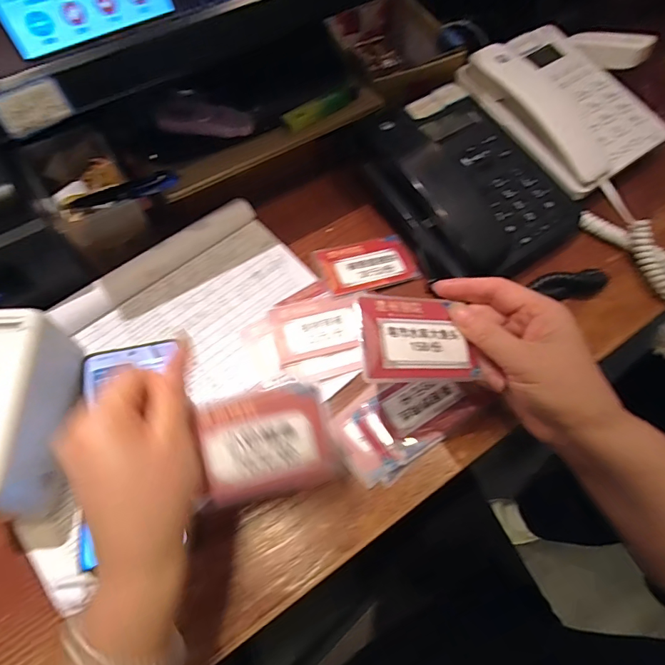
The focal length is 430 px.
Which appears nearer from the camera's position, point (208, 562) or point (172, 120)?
point (208, 562)

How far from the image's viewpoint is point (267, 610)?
0.292 metres

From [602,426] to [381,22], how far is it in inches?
22.16

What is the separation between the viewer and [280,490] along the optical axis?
25.5cm

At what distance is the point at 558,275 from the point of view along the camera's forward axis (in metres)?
0.391

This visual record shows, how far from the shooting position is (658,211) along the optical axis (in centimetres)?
46.3

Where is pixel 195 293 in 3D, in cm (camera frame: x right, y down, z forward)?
(-12.6, -3.6, 39.4)

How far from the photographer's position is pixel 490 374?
28.6 centimetres

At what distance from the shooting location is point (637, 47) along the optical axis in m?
0.459

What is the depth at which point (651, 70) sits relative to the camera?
580 millimetres

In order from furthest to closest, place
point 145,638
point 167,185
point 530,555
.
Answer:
point 530,555 → point 167,185 → point 145,638

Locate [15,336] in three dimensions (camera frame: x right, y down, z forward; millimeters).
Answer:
(-211, 3, 286)

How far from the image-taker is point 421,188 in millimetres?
378

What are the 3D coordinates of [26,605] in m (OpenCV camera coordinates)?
(-0.210, 0.187, 0.295)

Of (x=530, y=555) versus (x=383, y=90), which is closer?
(x=383, y=90)

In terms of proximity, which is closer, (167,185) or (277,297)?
(167,185)

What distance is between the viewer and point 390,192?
1.330 feet

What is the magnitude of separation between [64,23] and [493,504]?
1.101m

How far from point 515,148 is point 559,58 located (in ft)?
0.550

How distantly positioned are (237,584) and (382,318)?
209 mm

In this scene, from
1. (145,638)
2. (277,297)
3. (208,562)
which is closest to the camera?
(145,638)

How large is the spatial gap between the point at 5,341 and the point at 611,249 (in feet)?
1.701

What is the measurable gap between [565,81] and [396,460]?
1.498 ft
